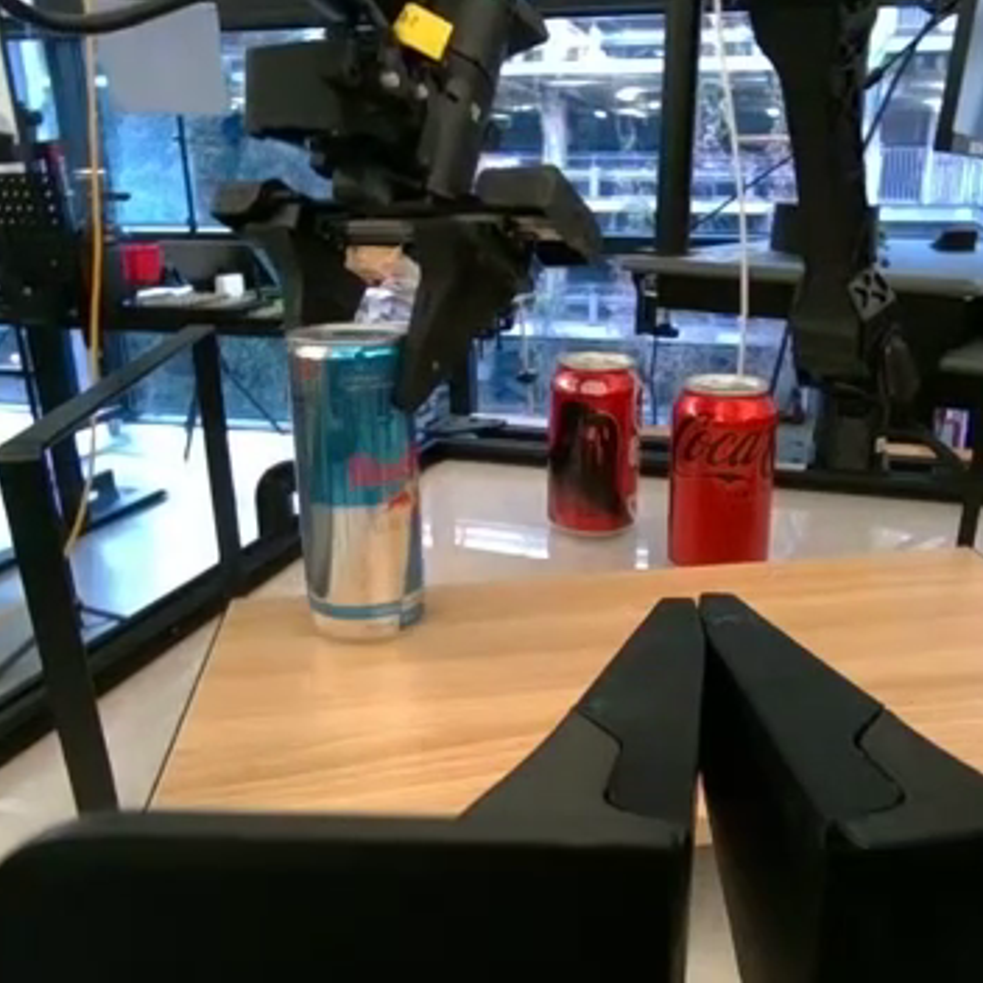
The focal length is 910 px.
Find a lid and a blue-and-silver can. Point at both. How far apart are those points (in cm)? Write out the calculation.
Lid: pixel (587, 358), depth: about 62.3 cm
Blue-and-silver can: pixel (350, 428), depth: about 34.9 cm
Difference across the image: about 11.3 cm
Depth difference = 62.3 - 34.9 = 27.4 cm
Total distance = sqrt(difference across the image^2 + depth difference^2) = sqrt(11.3^2 + 27.4^2) = 29.6 cm
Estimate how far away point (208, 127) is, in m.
3.42
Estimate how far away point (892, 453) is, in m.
0.80
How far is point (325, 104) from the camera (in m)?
0.34
